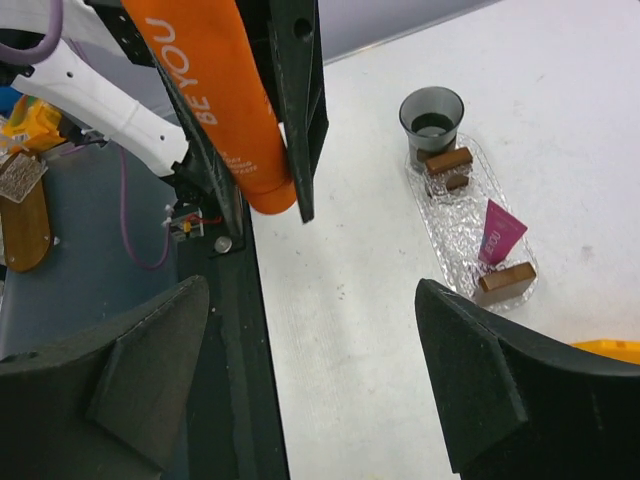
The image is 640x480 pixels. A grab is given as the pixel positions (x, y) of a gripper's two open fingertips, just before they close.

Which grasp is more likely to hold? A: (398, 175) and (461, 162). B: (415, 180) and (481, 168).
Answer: B

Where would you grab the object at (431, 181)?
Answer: [[419, 183], [474, 163]]

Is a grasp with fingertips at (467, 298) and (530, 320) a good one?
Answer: No

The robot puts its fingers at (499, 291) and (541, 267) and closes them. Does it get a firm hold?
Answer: No

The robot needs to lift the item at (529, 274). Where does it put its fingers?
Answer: [[486, 260], [525, 310]]

